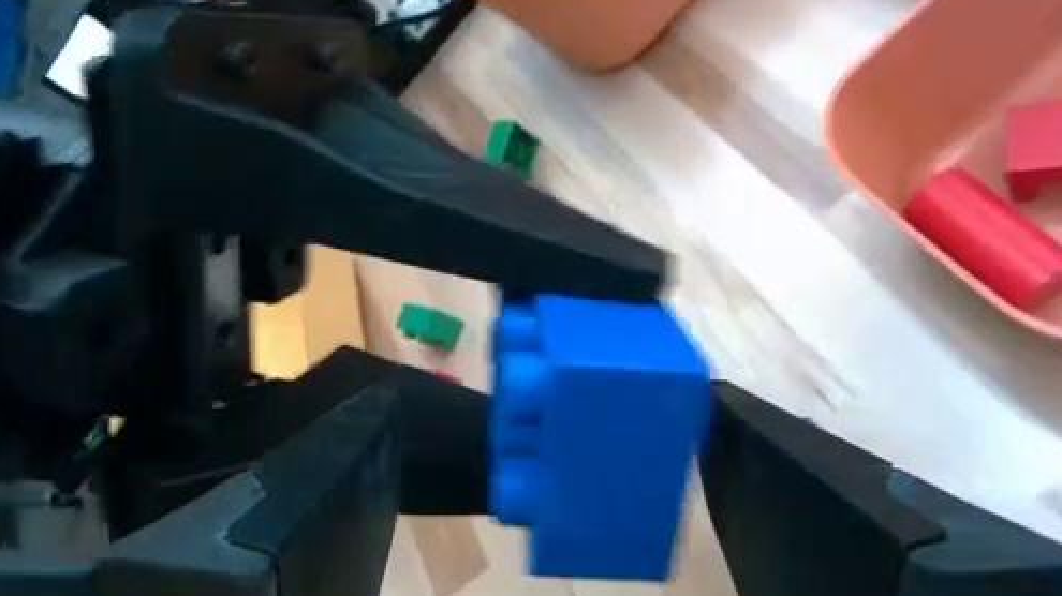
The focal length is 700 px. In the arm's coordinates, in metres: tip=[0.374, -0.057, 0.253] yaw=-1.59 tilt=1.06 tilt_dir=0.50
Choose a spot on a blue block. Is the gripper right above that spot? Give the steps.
Blue block: at (610, 431)
Going straight down, the gripper lands at: (923, 572)
Error right in the picture ≈ 0.019 m (measured in the arm's xy plane; from this camera angle, the point appears left of the landing spot)
Error up in the picture ≈ -0.010 m (measured in the arm's xy plane; from this camera angle, the point appears above the landing spot)
Picture right, in the arm's axes = (cos(yaw), sin(yaw)) = (cos(-1.59), sin(-1.59)) = (-0.019, -1.000)
Picture up, in the arm's axes = (-sin(yaw), cos(yaw)) = (1.000, -0.019)
Move = error right × picture right + error up × picture up = 0.019 × (-0.019, -1.000) + (-0.010) × (1.000, -0.019) = (-0.010, -0.019) m
Goal = tip + move = (0.374, -0.057) + (-0.010, -0.019) = (0.364, -0.076) m
Length of the move = √((-0.010)² + (-0.019)²) = 0.021 m
Lined up (within 0.02 m)? 0.021 ≥ 0.02, so no
